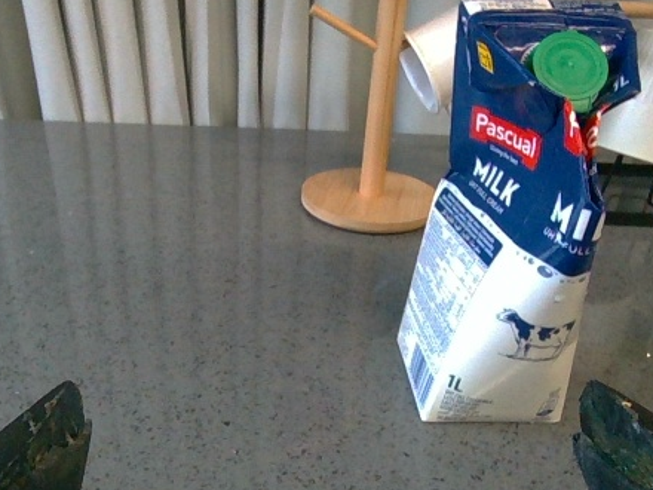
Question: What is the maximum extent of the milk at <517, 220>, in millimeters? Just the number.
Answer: 194

